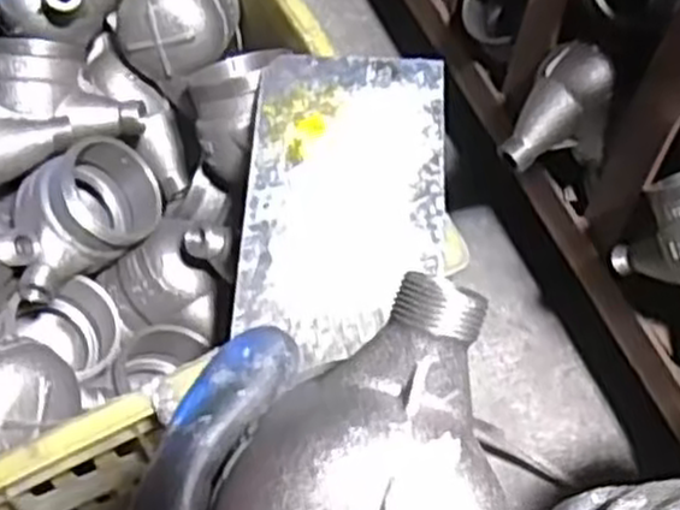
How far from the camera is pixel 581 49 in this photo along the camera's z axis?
2.178 feet

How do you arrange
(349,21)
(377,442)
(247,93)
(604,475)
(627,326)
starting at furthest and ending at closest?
(349,21)
(604,475)
(627,326)
(247,93)
(377,442)

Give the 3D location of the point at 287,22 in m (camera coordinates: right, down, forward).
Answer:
(-0.037, -0.161, 0.639)

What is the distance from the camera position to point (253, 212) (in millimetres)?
559

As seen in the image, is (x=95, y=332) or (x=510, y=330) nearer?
(x=95, y=332)

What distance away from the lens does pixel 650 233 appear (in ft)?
2.159

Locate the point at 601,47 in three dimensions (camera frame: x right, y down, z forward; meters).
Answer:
(0.183, -0.146, 0.661)

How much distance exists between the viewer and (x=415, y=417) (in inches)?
9.61

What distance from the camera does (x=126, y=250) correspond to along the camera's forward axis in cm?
64.1

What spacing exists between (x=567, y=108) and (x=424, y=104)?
0.125 m

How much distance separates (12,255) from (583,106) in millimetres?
404

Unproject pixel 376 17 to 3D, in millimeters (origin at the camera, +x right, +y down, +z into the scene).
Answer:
(40, -267, 1045)

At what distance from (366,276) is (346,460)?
0.311m

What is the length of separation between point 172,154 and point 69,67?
10.4 cm

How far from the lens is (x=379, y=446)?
235 mm

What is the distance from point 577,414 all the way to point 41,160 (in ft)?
1.664

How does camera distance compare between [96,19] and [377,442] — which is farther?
[96,19]

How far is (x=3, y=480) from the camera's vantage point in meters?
0.483

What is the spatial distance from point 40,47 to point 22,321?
203 mm

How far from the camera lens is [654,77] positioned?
589 millimetres

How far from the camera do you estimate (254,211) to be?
1.833 feet

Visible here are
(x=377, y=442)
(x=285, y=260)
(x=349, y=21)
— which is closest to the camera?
(x=377, y=442)

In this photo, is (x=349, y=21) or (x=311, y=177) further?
(x=349, y=21)
